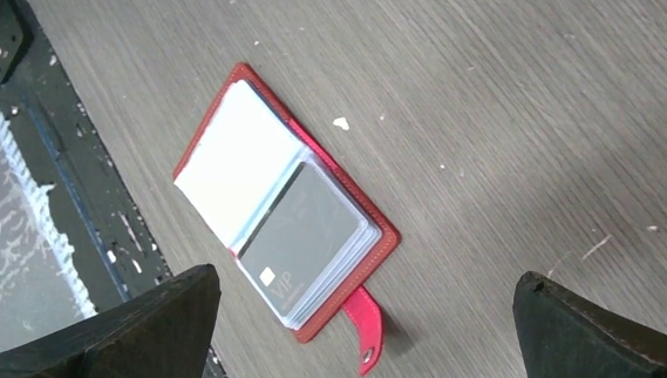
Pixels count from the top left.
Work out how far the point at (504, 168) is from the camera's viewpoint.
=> Roughly 24.7 centimeters
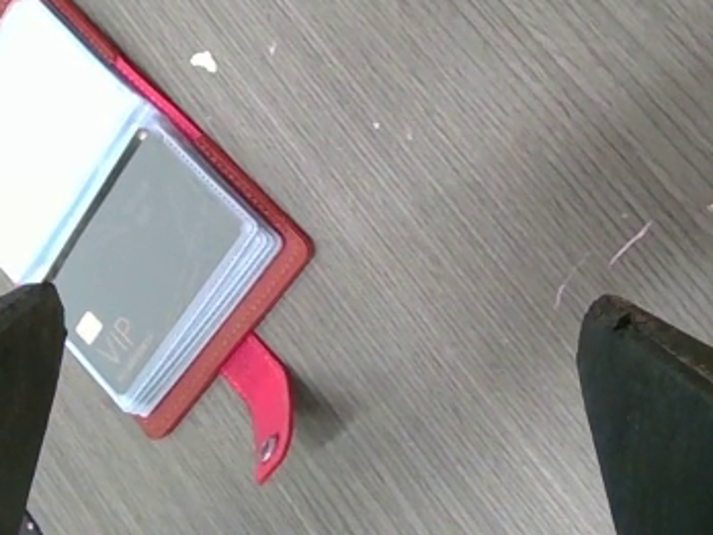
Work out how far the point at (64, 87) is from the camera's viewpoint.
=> Roughly 31.9 centimeters
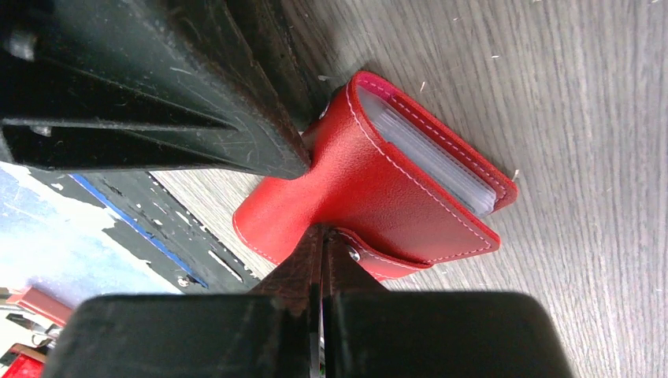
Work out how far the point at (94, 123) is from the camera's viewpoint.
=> Roughly 7.3 centimeters
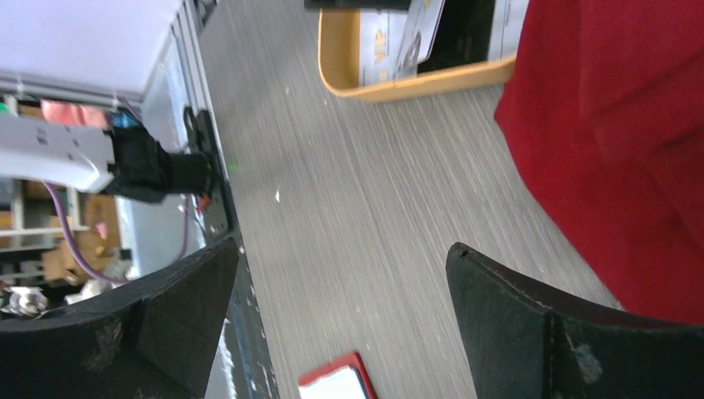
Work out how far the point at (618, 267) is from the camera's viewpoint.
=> Roughly 17.6 centimeters
